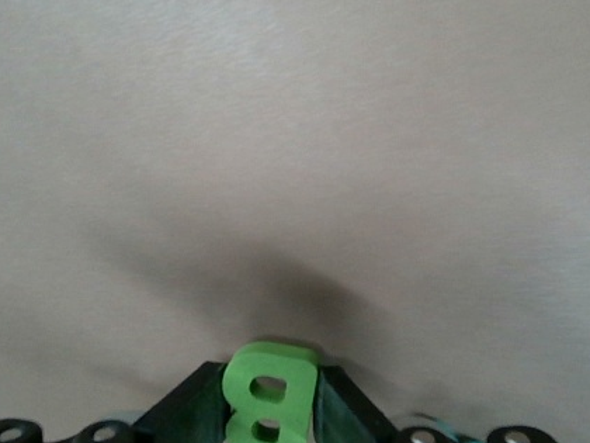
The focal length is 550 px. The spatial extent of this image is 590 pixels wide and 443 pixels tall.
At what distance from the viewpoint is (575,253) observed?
0.153 meters

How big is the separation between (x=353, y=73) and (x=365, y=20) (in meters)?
0.015

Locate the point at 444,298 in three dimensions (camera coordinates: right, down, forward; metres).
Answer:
(0.043, 0.022, 0.157)

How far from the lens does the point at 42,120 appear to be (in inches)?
6.06

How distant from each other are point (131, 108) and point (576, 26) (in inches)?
4.91

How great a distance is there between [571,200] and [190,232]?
108 mm

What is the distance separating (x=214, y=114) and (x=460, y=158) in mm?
70

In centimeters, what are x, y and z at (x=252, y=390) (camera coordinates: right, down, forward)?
(-1.1, 4.4, 14.3)

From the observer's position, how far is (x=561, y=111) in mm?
147

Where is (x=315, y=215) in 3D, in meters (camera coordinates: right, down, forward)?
(0.006, -0.002, 0.155)

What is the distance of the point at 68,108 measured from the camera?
0.153 m

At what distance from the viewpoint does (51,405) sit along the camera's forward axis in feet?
0.548

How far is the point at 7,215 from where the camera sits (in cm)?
15.9

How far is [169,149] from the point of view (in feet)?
0.504

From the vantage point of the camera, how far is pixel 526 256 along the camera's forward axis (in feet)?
0.504

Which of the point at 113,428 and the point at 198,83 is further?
the point at 198,83

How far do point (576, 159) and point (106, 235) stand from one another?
0.135 metres

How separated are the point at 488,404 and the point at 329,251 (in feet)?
0.215

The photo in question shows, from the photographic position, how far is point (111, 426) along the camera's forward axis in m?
0.114

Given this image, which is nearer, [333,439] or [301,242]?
[333,439]
